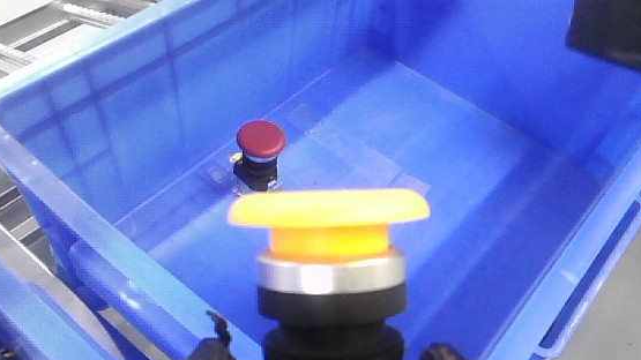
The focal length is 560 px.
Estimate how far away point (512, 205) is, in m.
0.533
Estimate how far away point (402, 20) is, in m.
0.591
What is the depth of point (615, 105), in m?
0.506
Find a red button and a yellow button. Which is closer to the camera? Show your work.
Red button: pixel (260, 139), depth ≈ 44.6 cm
Yellow button: pixel (312, 224), depth ≈ 9.4 cm
Depths: 9.4 < 44.6
Closer to the camera: yellow button
